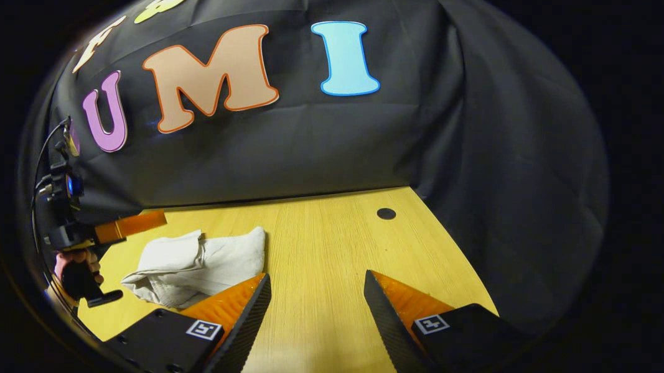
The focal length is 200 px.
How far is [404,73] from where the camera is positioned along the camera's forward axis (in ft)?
1.364

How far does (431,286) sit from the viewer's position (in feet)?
1.015

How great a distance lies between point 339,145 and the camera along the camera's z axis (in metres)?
0.536

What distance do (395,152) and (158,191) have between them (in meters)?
0.814

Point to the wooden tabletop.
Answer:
(325,258)

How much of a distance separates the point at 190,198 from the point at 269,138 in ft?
1.217

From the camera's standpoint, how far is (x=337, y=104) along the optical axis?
46.7cm

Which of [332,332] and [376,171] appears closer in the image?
[332,332]

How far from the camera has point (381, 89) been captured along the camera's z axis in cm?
44.6

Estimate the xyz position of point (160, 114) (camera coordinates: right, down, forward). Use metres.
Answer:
(-0.462, -0.236, 0.359)

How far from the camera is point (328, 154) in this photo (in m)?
0.547

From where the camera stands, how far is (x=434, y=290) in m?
0.300

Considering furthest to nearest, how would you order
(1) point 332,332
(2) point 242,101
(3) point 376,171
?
(3) point 376,171 > (2) point 242,101 > (1) point 332,332

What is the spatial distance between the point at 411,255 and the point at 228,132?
56.6 centimetres

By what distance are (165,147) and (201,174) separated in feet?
0.525

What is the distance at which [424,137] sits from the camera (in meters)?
0.550

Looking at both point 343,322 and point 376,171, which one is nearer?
point 343,322

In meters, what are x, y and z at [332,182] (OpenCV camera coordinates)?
(0.002, -0.014, 0.607)
